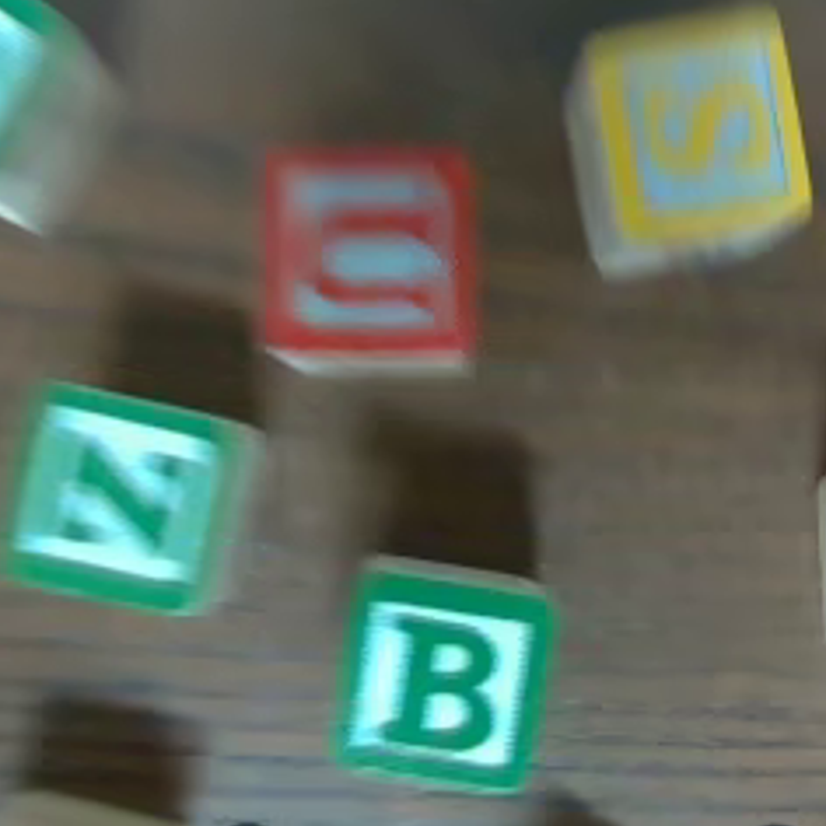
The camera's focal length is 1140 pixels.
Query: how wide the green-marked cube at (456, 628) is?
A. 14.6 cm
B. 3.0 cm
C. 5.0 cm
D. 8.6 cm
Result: B.
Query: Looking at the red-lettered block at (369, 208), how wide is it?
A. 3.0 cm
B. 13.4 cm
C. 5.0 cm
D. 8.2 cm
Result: A.
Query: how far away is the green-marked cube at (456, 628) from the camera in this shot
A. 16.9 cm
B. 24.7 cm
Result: A.
